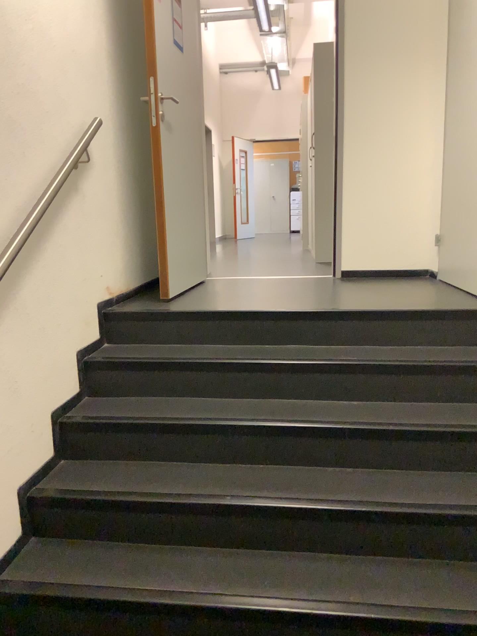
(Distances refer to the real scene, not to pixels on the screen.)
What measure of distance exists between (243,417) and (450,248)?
1.84 metres

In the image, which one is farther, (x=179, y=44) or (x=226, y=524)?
(x=179, y=44)

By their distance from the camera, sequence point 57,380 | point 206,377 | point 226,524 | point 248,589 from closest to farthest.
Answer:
point 248,589, point 226,524, point 57,380, point 206,377

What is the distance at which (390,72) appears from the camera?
3338 millimetres

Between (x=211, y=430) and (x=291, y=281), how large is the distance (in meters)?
1.54

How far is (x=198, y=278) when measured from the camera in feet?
10.3

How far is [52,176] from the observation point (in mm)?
2012

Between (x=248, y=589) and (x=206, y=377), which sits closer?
(x=248, y=589)

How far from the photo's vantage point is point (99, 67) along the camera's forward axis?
2527 mm

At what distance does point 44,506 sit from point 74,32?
1.92 meters

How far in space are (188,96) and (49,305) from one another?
1.56 metres

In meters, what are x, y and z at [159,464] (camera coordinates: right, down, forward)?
(-0.30, 0.59, 2.02)

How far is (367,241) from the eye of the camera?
352 cm

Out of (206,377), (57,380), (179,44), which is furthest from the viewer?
(179,44)

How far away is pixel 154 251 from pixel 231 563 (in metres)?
1.99

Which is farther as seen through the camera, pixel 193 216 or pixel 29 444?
pixel 193 216

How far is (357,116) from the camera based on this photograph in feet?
11.1

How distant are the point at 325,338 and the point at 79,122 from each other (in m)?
1.45

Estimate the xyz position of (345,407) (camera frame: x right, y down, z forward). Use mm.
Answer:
(426, 381, 2076)

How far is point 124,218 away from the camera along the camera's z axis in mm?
2947

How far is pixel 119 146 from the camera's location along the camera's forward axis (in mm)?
2854

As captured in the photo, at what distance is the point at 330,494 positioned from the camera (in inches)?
70.6

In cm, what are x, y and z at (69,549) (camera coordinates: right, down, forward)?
(-57, 81, 179)
